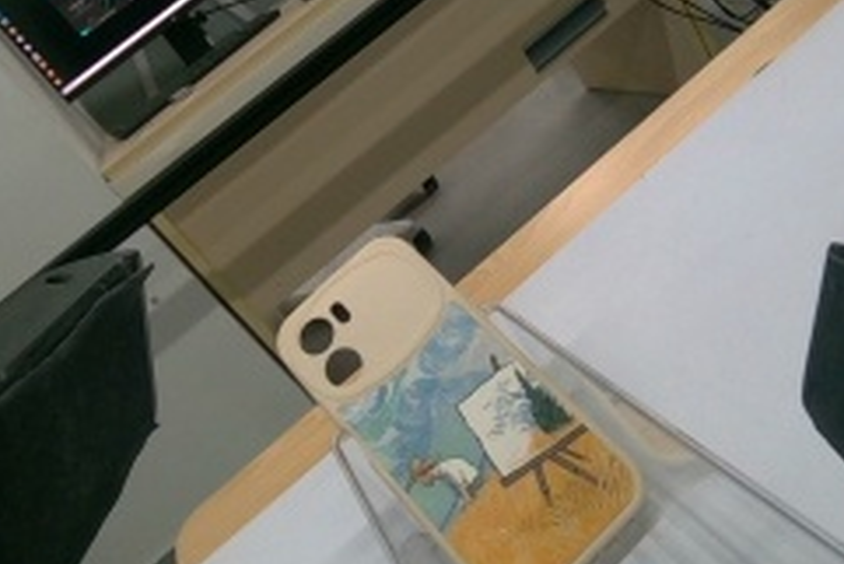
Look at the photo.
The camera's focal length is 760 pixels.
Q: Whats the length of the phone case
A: 16.7 cm
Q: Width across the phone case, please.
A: 7.9 cm
